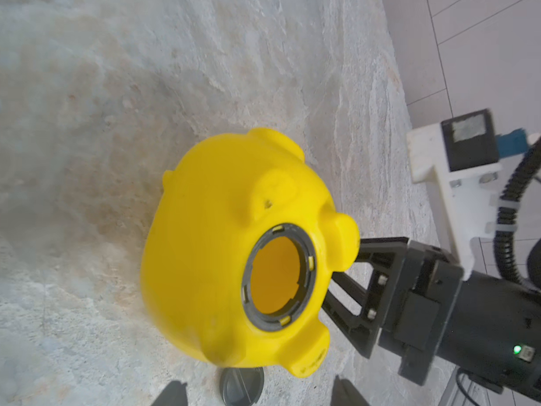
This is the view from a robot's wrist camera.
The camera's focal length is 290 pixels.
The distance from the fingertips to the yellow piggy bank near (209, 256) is 4.8 centimeters.
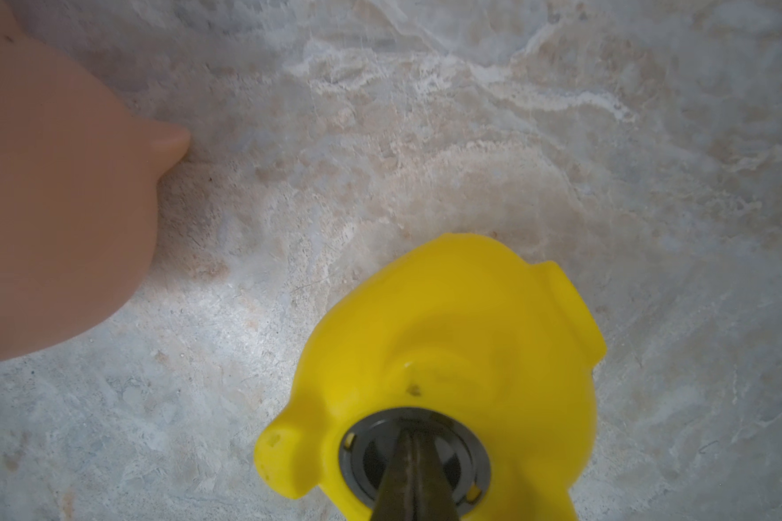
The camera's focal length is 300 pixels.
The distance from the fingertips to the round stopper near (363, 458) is 1.6 centimeters.
